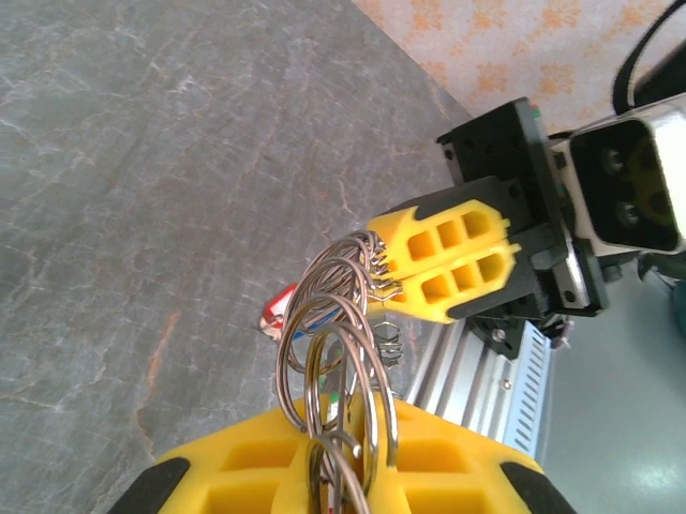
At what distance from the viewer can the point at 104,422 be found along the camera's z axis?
0.824ft

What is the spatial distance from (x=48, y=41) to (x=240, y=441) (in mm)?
408

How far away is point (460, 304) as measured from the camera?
0.170m

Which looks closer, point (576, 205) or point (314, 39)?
point (576, 205)

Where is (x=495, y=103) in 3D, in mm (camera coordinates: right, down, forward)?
(257, -252, 683)

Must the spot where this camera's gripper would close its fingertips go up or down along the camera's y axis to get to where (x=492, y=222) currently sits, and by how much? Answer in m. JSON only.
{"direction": "up", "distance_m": 0.049}

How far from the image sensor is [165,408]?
0.271 metres

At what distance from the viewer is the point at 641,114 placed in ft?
0.385

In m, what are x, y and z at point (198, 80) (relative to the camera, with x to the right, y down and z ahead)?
(-0.134, -0.171, 0.405)

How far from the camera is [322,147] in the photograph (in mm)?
451

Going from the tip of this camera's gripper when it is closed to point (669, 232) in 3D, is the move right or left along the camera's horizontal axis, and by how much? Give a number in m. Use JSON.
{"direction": "right", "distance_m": 0.096}

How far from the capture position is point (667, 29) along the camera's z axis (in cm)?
52.3

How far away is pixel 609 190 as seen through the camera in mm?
140

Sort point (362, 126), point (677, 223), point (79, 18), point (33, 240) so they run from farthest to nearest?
point (362, 126) > point (79, 18) > point (33, 240) > point (677, 223)

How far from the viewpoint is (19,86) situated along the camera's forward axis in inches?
12.37

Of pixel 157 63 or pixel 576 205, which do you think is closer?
pixel 576 205

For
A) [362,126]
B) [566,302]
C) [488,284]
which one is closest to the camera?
[488,284]

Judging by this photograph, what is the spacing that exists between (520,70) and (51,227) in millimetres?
646

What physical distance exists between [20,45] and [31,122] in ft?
0.245

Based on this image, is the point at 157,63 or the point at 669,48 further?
the point at 669,48

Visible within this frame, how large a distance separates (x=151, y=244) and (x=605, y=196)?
286 mm

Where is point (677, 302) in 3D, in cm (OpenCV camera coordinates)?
(57.6, 7.5, 70.7)

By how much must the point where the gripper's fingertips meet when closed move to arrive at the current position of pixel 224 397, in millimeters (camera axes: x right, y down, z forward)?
(-80, 62, 198)

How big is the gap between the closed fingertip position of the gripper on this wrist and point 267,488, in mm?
36

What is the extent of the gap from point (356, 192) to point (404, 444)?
38.9cm

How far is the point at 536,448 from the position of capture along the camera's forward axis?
41.7 cm

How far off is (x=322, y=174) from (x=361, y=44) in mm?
263
